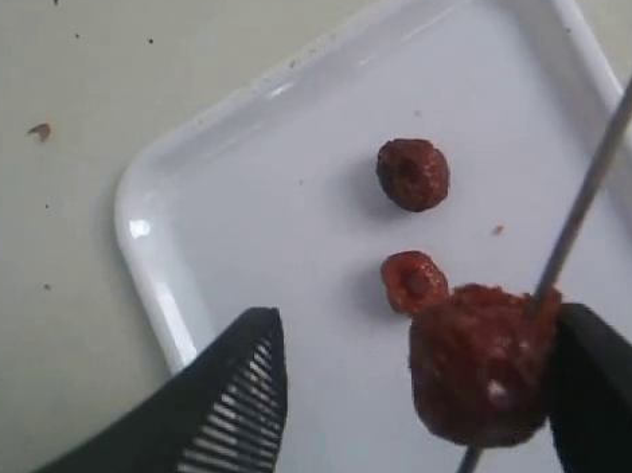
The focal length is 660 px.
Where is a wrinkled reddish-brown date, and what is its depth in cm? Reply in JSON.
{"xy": [479, 354], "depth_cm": 10.5}
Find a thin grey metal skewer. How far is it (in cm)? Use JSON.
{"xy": [621, 116], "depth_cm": 21.3}
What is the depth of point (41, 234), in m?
0.29
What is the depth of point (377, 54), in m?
0.24
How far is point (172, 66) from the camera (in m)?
0.27
